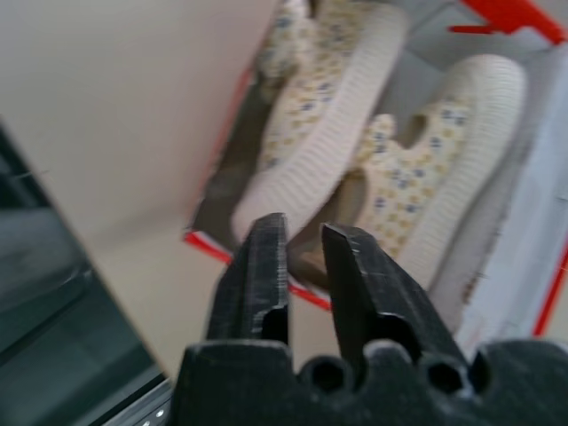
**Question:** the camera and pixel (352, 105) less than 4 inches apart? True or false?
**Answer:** False.

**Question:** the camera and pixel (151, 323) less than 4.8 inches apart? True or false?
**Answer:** False.

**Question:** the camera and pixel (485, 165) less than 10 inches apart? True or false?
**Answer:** True.

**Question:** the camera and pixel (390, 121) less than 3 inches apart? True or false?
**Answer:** False.

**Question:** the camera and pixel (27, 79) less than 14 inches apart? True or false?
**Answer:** True.

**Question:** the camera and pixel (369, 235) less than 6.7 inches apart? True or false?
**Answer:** True.

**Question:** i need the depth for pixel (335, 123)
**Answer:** 6.6 inches.

